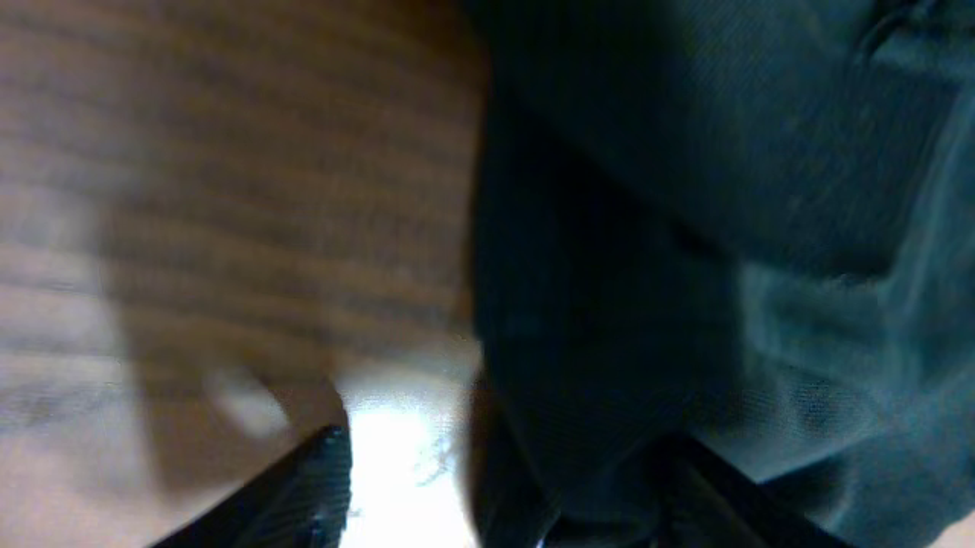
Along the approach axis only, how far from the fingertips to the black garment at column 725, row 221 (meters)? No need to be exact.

0.03

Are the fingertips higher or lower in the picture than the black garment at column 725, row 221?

lower

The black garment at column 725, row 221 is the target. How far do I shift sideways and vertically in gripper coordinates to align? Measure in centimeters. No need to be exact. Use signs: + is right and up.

(+5, +4)

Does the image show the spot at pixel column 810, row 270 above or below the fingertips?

above

